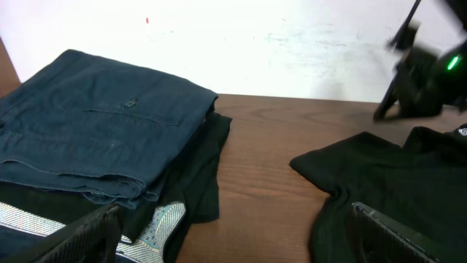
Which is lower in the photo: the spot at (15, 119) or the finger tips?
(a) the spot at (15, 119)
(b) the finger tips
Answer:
(b)
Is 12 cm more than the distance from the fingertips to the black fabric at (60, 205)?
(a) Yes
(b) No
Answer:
(b)
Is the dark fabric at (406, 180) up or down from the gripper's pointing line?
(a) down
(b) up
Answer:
(a)
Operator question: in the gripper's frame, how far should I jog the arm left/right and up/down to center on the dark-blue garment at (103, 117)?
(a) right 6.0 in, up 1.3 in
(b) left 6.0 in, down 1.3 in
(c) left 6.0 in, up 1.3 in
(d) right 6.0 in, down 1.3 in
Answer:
(b)
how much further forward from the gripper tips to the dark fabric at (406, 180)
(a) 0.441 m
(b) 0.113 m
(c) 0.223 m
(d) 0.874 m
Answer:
(c)
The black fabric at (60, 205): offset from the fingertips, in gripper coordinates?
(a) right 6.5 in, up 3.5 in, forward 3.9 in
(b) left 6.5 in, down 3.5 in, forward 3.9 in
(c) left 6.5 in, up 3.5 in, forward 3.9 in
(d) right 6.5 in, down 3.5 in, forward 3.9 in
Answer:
(b)
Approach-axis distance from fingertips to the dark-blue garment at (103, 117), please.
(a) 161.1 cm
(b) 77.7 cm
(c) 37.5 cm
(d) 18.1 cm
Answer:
(d)
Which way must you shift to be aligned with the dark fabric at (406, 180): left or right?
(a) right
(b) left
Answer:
(a)
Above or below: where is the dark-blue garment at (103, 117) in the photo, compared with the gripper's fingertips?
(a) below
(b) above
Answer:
(b)
